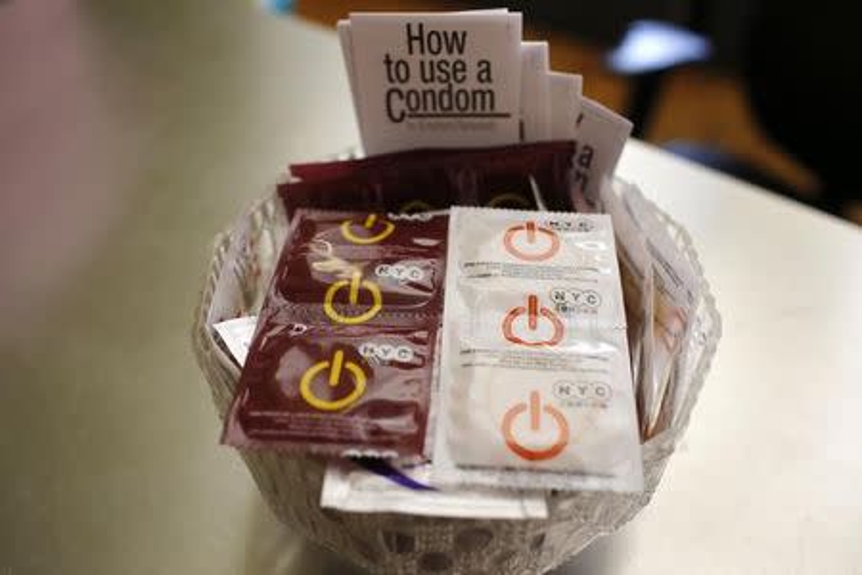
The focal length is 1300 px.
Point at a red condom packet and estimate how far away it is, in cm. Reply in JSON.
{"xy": [439, 181], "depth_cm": 49.7}
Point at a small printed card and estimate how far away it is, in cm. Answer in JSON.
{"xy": [435, 79], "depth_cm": 48.3}
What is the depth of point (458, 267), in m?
0.451
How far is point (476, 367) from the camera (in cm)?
41.7
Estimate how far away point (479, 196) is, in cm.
50.2
